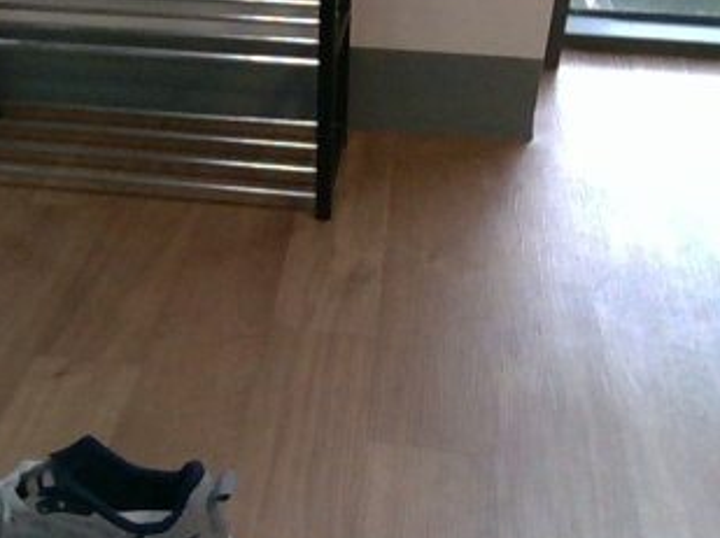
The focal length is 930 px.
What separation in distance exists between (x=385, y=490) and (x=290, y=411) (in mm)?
117

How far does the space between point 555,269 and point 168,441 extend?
0.476m

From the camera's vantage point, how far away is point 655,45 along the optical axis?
1.589 m

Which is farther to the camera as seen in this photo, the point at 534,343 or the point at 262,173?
the point at 262,173

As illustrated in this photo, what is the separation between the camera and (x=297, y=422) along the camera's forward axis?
817 millimetres

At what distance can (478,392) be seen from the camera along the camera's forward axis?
0.865 metres

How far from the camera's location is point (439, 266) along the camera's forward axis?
1.028m

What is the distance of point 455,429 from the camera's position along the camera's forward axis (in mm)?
824

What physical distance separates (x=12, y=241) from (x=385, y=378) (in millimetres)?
451

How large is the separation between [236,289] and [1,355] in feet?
0.800

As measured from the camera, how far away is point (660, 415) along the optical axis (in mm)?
858

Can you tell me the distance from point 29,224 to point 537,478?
62.0 cm

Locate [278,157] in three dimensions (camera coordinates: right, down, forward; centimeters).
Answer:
(-10.8, -14.6, 120.4)

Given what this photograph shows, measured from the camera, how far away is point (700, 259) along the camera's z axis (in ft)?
3.528

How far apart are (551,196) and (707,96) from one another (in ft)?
1.406

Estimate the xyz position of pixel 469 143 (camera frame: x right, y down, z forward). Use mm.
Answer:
(145, -171, 1266)

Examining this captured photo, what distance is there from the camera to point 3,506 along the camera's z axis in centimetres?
62.2

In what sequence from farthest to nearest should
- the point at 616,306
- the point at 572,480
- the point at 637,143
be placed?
the point at 637,143
the point at 616,306
the point at 572,480

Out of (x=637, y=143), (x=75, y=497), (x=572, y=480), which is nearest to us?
(x=75, y=497)

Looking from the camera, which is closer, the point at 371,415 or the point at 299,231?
the point at 371,415

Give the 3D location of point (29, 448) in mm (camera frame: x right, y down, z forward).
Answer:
(-280, 152, 769)

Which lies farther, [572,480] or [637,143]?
[637,143]

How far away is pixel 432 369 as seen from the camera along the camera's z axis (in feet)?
2.900
